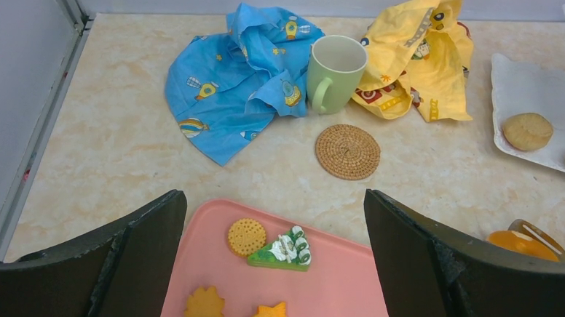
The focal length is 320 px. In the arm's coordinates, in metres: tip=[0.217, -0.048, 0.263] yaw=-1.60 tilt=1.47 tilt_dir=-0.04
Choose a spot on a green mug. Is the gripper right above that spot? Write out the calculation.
Green mug: pixel (338, 59)
Spot straight below the gripper: (259, 298)
Offset right in the image ≈ 0.108 m
Offset up in the image ≈ 0.328 m
Image right, in the arm's axes = (cos(yaw), sin(yaw)) = (cos(-1.60), sin(-1.60)) = (-0.029, -1.000)
Image up, in the arm's axes = (-sin(yaw), cos(yaw)) = (1.000, -0.029)
Move = offset right × image right + offset up × image up = 0.108 × (-0.029, -1.000) + 0.328 × (1.000, -0.029) = (0.325, -0.118) m
New position = tip + move = (0.217, -0.048) + (0.325, -0.118) = (0.542, -0.166) m
Length of the move = √(0.325² + (-0.118)²) = 0.346 m
Lined up (within 0.02 m)? 0.346 ≥ 0.02, so no
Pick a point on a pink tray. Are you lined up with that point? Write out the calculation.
Pink tray: pixel (331, 294)
Spot straight below the gripper: (259, 298)
Offset right in the image ≈ 0.083 m
Offset up in the image ≈ 0.004 m
Image right, in the arm's axes = (cos(yaw), sin(yaw)) = (cos(-1.60), sin(-1.60)) = (-0.029, -1.000)
Image up, in the arm's axes = (-sin(yaw), cos(yaw)) = (1.000, -0.029)
Move = offset right × image right + offset up × image up = 0.083 × (-0.029, -1.000) + 0.004 × (1.000, -0.029) = (0.002, -0.083) m
New position = tip + move = (0.217, -0.048) + (0.002, -0.083) = (0.219, -0.131) m
Length of the move = √(0.002² + (-0.083)²) = 0.083 m
Lined up (within 0.02 m)? 0.083 ≥ 0.02, so no
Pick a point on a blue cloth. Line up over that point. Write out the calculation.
Blue cloth: pixel (237, 73)
Spot straight below the gripper: (259, 298)
Offset right in the image ≈ -0.047 m
Offset up in the image ≈ 0.344 m
Image right, in the arm's axes = (cos(yaw), sin(yaw)) = (cos(-1.60), sin(-1.60)) = (-0.029, -1.000)
Image up, in the arm's axes = (-sin(yaw), cos(yaw)) = (1.000, -0.029)
Move = offset right × image right + offset up × image up = -0.047 × (-0.029, -1.000) + 0.344 × (1.000, -0.029) = (0.345, 0.037) m
New position = tip + move = (0.217, -0.048) + (0.345, 0.037) = (0.562, -0.011) m
Length of the move = √(0.345² + 0.037²) = 0.347 m
Lined up before the move (within 0.02 m)? 0.347 ≥ 0.02, so no
